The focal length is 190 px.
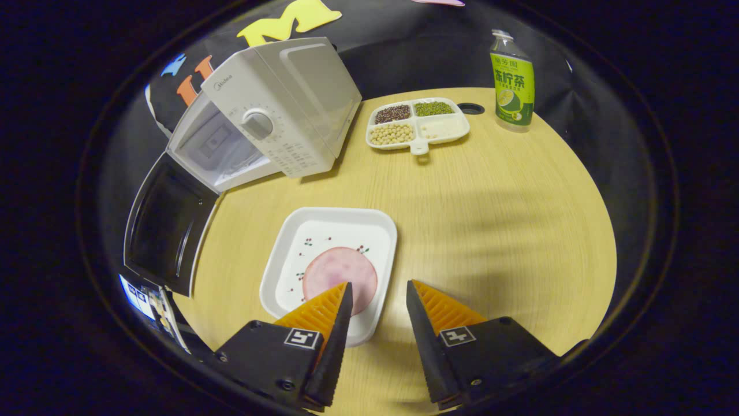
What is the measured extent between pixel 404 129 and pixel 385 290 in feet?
0.808

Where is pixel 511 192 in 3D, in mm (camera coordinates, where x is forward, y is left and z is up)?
(156, -151, 26)

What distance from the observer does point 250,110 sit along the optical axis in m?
0.141

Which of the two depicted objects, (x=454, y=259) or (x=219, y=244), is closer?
(x=454, y=259)

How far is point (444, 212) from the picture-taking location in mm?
175

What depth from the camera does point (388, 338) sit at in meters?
0.127

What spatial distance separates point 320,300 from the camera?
0.112 m

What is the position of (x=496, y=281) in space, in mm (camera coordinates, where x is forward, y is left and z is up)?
(122, -108, -67)

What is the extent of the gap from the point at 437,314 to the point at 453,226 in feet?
0.326

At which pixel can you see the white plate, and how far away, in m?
(300, 231), 0.223 m

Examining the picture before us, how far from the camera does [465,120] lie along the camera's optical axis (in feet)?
0.708

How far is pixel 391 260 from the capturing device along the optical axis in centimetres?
15.2

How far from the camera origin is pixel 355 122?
335 mm

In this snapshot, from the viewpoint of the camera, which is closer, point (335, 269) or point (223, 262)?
point (335, 269)

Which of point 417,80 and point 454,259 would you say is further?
point 417,80

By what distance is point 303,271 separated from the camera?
0.190 m

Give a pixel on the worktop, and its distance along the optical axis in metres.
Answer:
(491,190), 0.166 metres

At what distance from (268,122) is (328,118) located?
0.098 m

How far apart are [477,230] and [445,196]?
0.176 feet
